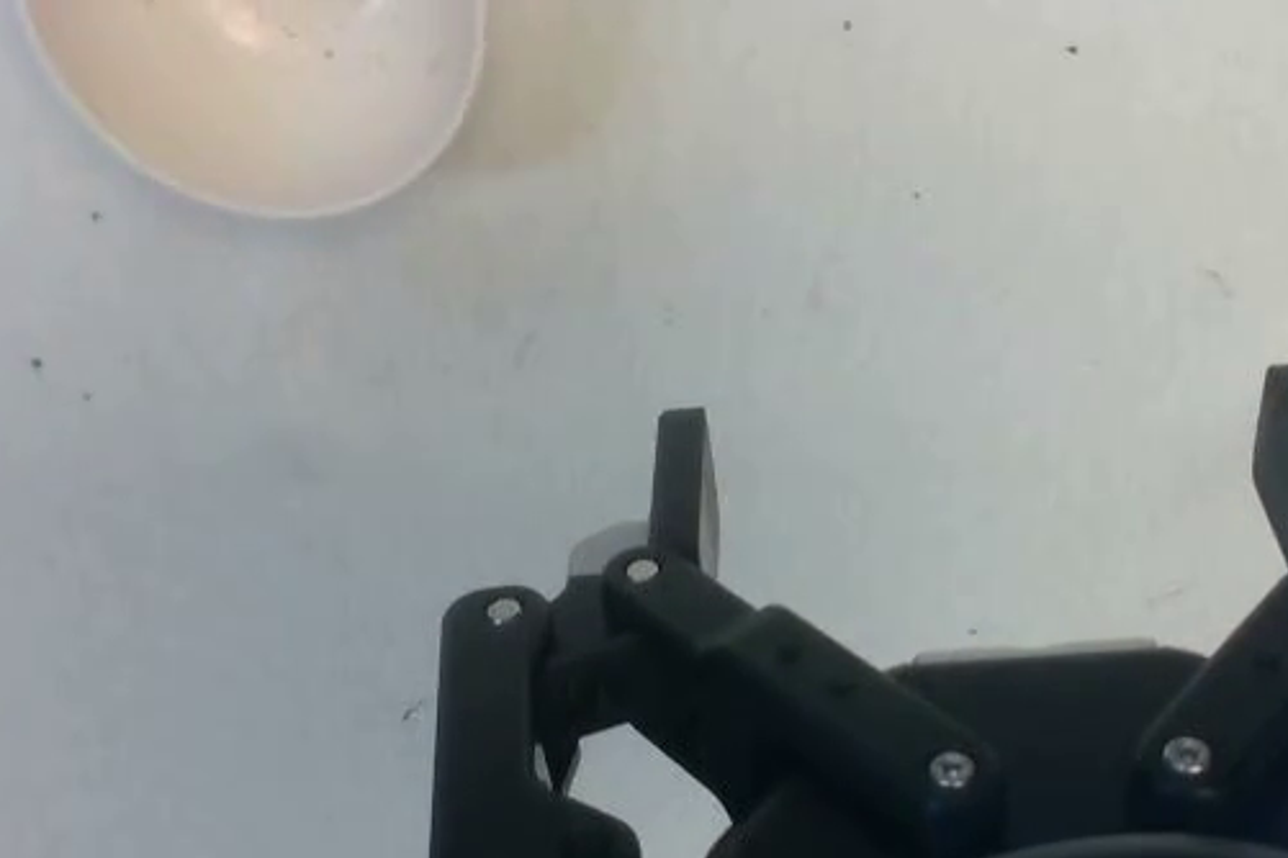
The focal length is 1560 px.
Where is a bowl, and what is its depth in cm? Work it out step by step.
Pixel: (260, 88)
Edge pixels: (78, 110), (466, 110)
Apparent size = 466 - 78 = 388 px
True size: about 10.3 cm
Depth = focal length * true size / apparent size = 1560 * 10.3 / 388 = 41.4 cm
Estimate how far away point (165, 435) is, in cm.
54.8
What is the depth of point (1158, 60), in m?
0.470
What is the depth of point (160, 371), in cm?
53.2
